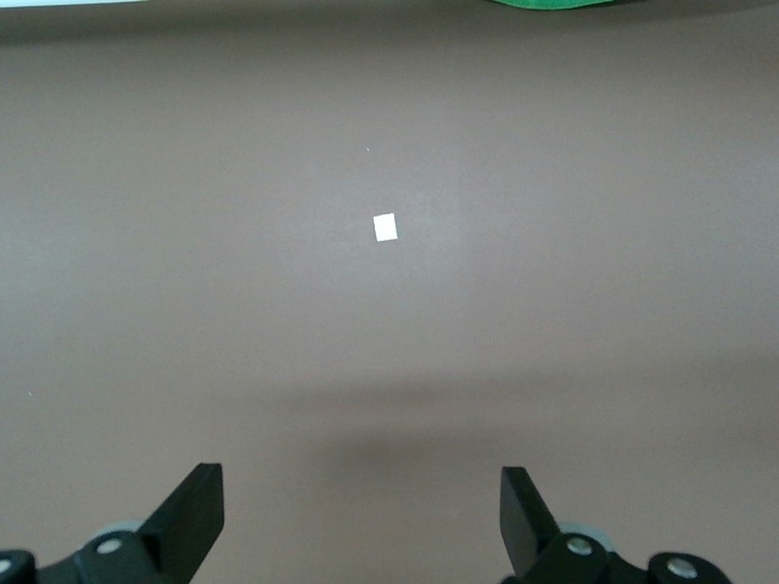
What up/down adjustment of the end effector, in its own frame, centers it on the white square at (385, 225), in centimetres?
up: 11.2 cm
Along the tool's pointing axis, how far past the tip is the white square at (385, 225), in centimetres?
roughly 40.2 cm
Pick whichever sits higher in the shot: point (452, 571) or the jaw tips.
the jaw tips
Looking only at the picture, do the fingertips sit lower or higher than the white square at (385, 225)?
lower
